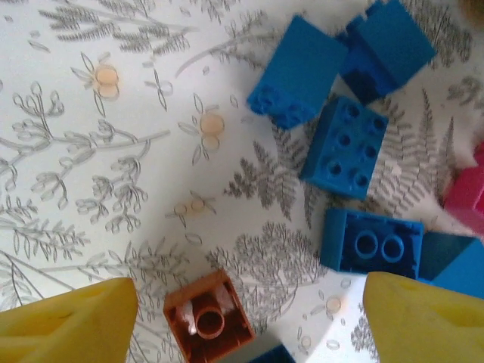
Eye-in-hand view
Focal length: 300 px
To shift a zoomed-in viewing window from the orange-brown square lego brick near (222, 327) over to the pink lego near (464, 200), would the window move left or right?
Right
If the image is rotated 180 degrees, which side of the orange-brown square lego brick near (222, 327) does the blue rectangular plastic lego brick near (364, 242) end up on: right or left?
Left
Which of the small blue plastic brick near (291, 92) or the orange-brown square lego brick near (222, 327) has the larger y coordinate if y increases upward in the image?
The small blue plastic brick
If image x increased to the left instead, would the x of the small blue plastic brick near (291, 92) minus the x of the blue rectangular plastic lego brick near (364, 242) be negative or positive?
Positive
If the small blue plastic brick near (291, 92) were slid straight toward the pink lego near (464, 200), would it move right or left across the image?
Right
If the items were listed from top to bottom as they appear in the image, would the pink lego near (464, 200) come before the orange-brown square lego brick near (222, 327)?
Yes
